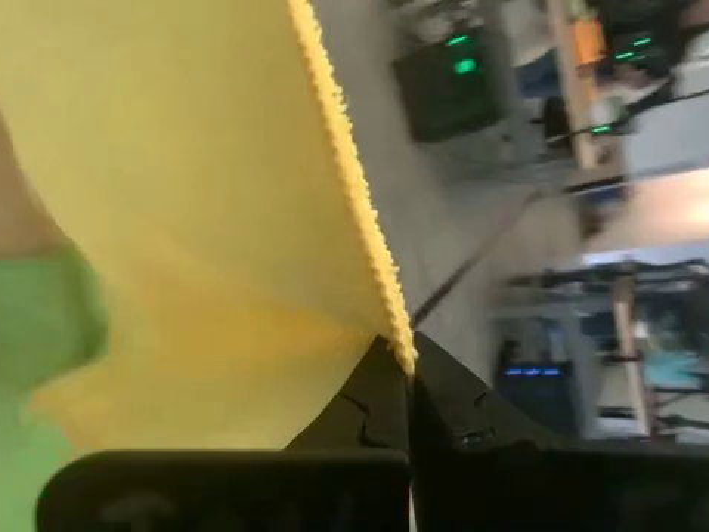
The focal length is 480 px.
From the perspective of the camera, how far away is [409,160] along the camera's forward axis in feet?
8.642

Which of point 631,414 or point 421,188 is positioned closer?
point 421,188

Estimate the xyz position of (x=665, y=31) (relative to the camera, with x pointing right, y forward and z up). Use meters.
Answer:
(1.778, 2.750, 1.339)

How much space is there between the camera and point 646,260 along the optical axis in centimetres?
389.3

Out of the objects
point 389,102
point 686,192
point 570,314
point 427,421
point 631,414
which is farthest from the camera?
point 686,192

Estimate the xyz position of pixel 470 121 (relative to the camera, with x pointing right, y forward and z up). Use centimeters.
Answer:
(62.3, 258.7, 77.4)

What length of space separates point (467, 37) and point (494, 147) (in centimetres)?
97.6

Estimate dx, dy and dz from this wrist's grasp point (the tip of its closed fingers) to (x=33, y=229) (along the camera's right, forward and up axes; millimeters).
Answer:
(-213, 190, 42)

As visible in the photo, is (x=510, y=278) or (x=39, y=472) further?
(x=510, y=278)

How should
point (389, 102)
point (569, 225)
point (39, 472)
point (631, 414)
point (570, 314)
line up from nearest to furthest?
point (39, 472)
point (389, 102)
point (570, 314)
point (631, 414)
point (569, 225)

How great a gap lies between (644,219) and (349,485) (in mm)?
4549

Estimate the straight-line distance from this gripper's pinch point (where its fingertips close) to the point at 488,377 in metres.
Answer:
3.251

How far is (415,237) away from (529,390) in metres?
1.336

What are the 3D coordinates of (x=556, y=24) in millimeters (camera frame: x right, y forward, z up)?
(1045, 2491, 1252)

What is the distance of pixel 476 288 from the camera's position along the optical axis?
125.14 inches

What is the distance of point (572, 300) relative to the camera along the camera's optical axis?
121.91 inches

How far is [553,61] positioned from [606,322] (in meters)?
1.663

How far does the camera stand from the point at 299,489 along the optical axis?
0.116 ft

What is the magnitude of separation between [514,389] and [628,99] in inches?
74.39

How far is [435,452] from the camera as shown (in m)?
0.072

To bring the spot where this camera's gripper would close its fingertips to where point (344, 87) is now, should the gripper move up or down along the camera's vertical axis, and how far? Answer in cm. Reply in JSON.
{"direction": "up", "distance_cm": 83.3}

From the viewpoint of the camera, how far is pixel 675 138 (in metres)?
3.577

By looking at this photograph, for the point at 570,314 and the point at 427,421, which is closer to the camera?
the point at 427,421

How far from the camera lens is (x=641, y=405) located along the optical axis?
9.591 feet

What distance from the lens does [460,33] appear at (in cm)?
248.2

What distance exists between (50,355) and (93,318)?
0.036 metres

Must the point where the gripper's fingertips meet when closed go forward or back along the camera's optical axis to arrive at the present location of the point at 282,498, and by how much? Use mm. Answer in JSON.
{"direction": "back", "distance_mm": 74}
